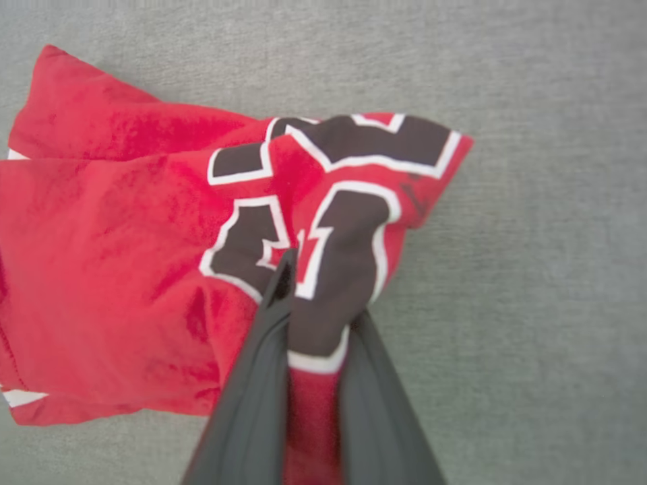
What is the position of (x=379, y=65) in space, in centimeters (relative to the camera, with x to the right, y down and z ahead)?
(2.5, -8.0, 14.8)

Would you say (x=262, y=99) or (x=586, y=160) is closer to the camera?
(x=586, y=160)

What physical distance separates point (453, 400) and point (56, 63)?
0.789ft

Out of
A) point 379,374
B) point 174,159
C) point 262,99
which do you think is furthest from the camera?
point 262,99

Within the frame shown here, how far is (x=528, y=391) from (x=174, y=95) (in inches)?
8.28

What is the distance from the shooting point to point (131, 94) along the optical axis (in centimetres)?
14.7

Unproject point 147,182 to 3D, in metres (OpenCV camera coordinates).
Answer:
(-0.069, -0.024, 0.125)

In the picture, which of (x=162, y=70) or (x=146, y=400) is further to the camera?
(x=162, y=70)

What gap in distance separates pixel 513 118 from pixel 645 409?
0.121 metres

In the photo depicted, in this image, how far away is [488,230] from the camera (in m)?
0.134

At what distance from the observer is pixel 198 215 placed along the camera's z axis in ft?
0.403

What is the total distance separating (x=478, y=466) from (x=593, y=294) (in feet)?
0.263

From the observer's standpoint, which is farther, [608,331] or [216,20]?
[216,20]

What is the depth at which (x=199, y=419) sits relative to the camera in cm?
15.5

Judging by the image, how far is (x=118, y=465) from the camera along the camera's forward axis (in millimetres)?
166

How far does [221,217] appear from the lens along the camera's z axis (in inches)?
4.77

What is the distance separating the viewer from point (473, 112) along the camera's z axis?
0.139 meters

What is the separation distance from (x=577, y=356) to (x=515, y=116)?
97mm

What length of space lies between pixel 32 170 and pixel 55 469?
173 millimetres

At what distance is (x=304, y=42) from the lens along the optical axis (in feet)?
0.513

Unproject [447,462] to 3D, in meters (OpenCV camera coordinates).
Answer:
(0.050, 0.089, 0.133)

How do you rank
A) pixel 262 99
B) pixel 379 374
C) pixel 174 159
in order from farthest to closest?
pixel 262 99 > pixel 174 159 > pixel 379 374

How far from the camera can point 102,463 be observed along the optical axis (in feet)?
0.552
